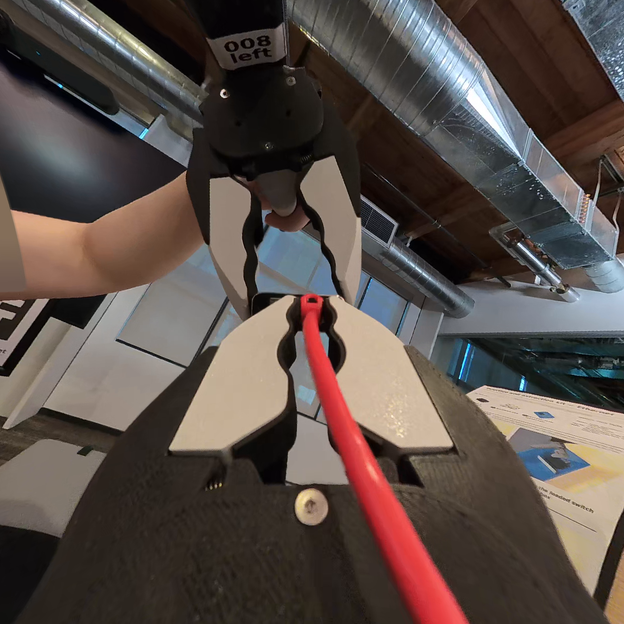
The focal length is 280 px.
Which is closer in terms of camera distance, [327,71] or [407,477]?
[407,477]

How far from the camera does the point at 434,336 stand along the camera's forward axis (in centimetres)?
355.1

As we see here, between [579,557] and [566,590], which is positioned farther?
[579,557]

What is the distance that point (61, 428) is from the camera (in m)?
2.24

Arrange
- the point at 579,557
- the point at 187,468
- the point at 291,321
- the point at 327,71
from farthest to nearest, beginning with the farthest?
the point at 327,71
the point at 579,557
the point at 291,321
the point at 187,468

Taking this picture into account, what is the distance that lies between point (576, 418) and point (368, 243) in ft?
8.48

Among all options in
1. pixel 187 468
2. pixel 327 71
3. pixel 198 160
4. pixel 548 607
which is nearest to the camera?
pixel 548 607

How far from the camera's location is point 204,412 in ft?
0.24

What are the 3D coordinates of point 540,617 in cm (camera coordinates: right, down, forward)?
(3.2, 4.3, 3.8)

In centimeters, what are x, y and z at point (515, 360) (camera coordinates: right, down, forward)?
(328.4, 79.1, 438.1)

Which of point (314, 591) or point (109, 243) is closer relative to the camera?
point (314, 591)

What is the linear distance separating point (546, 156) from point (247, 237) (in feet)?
7.75

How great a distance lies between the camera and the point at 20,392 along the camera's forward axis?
6.908 feet

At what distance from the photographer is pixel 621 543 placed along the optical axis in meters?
0.27

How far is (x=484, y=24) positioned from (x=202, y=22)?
2.50 m

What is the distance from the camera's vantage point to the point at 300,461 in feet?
10.28

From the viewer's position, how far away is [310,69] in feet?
7.68

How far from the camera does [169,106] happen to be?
2327 millimetres

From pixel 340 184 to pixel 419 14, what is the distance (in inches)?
70.81

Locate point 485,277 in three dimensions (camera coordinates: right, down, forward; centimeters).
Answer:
(219.5, -42.9, 344.7)

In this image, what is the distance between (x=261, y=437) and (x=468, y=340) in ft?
16.74

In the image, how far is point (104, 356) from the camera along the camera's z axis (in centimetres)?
251.2

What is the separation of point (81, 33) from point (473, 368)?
5.78 metres
